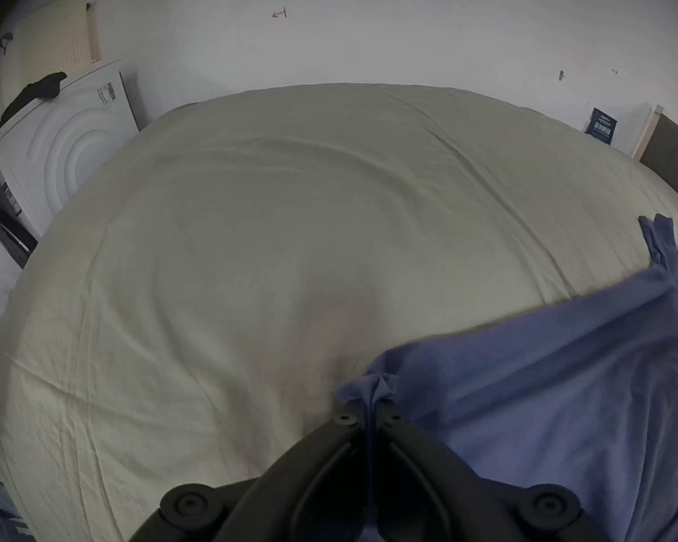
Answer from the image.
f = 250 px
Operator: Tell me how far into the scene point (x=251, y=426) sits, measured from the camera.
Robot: It's 0.106 meters away.
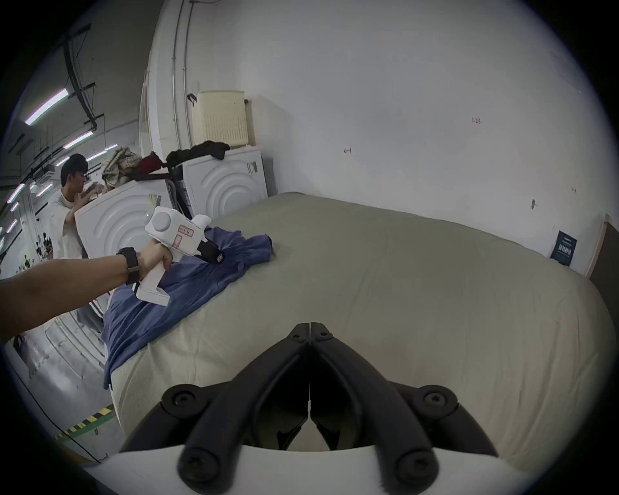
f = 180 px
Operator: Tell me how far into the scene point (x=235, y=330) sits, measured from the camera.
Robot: It's 0.300 meters away.
